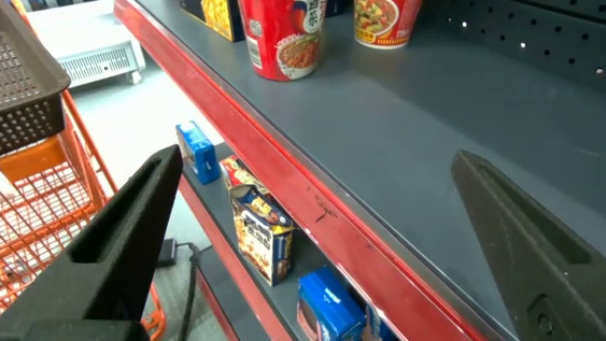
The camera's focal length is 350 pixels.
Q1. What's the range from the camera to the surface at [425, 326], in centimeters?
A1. around 22 cm

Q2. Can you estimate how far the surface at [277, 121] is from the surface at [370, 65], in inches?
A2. around 6 in

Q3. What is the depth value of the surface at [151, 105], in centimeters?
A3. around 184 cm

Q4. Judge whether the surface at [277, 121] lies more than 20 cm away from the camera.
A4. yep

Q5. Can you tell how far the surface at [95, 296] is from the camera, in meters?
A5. around 0.07 m

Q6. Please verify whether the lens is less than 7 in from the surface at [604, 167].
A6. nope

